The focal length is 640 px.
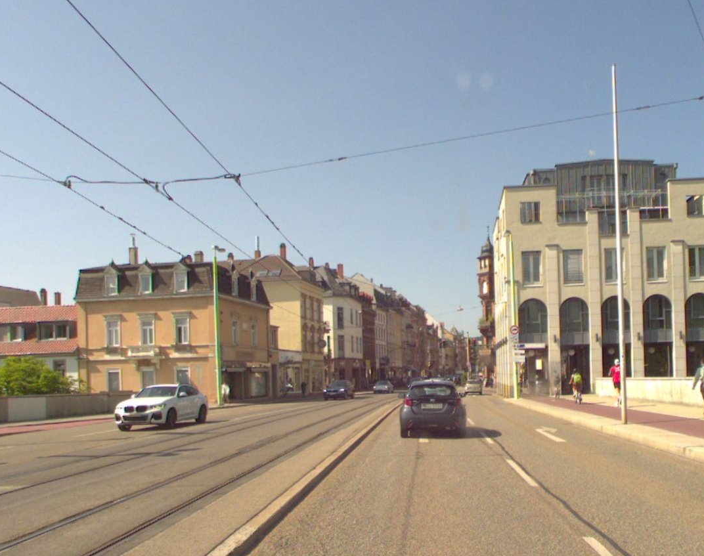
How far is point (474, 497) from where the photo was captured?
7.74 metres

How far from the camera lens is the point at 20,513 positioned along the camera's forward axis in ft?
24.7

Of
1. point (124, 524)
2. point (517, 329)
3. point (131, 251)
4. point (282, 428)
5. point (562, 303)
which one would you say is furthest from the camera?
point (131, 251)

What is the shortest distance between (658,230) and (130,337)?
129 feet

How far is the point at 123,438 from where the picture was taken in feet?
64.4

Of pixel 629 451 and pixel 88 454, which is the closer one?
pixel 629 451

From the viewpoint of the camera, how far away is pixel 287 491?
800cm

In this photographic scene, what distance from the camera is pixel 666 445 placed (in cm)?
1196

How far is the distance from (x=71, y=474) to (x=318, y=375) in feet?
202

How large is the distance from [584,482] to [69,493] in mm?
7274

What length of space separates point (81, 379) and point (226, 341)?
37.0 ft

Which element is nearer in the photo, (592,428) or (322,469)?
(322,469)

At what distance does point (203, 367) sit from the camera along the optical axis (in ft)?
158

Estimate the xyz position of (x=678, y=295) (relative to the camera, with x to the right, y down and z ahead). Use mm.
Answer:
(22465, 1135, 41774)

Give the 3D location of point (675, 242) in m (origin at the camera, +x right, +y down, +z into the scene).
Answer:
(22.21, -2.39, 42.26)

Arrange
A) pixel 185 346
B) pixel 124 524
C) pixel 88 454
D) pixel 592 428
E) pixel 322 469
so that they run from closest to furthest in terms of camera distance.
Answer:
pixel 124 524, pixel 322 469, pixel 88 454, pixel 592 428, pixel 185 346

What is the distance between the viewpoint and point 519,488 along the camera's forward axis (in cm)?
825

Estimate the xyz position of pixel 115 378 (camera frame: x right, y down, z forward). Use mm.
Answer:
(-17664, 7754, 49958)

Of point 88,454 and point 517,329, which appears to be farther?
point 517,329

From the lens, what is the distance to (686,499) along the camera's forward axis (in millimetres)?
7156

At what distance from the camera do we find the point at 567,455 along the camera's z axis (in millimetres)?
11616

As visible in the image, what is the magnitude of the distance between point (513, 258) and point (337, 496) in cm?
3807

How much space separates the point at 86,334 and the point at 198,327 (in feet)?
29.9
